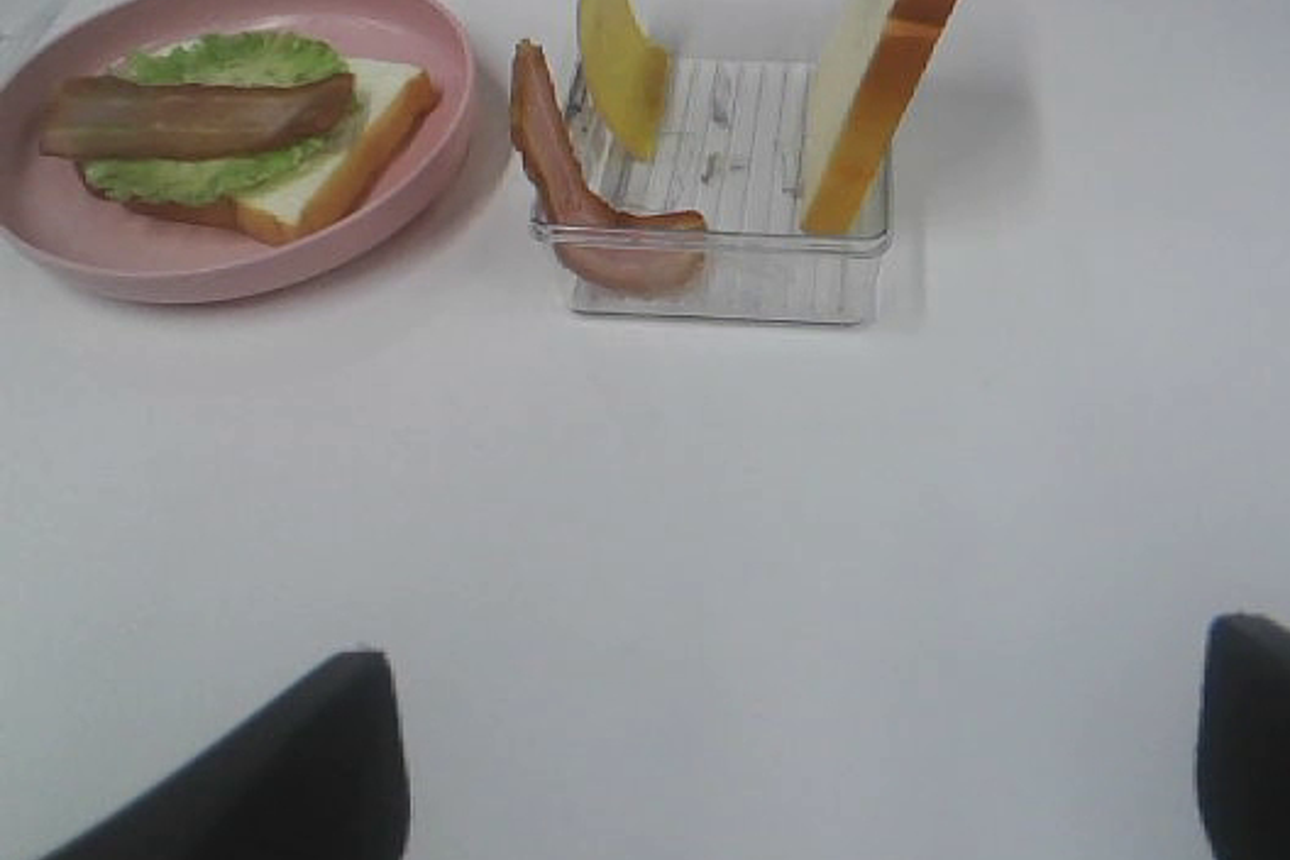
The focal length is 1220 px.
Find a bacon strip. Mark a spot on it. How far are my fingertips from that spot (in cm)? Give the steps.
Where the fingertips would meet: pixel (783, 716), depth ≈ 12.0 cm
Bacon strip: pixel (106, 116), depth ≈ 51.1 cm
Forward = object depth − fingertip depth = 51.1 − 12.0 = 39.1 cm
Right of the fingertips ≈ -28.0 cm
Down from the fingertips ≈ -14.9 cm
Straight-line distance = √(forward² + right² + down²) = √(39.1² + (-28.0)² + (-14.9)²) = 50.3 cm
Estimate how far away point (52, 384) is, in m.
0.461
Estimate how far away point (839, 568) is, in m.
0.405
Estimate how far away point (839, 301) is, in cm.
46.8
